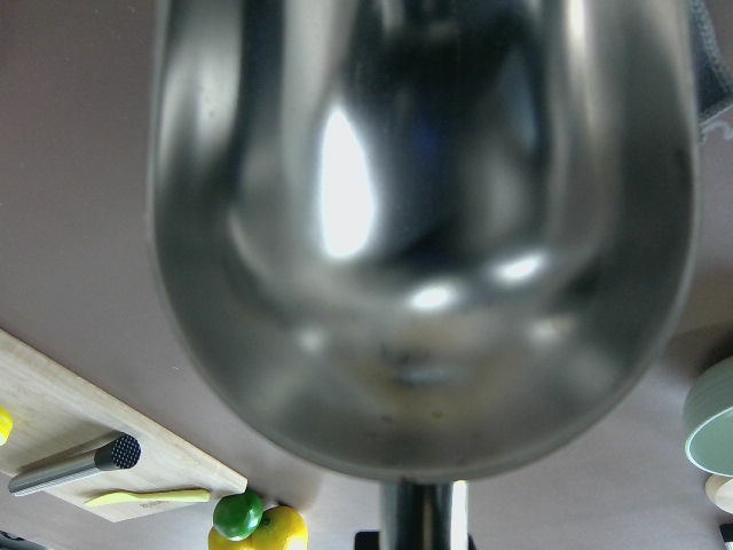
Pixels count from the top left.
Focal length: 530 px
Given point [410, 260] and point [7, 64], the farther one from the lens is point [7, 64].
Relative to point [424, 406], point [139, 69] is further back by 0.140 meters.
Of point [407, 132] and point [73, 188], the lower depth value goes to point [407, 132].
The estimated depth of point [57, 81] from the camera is 0.285 meters.
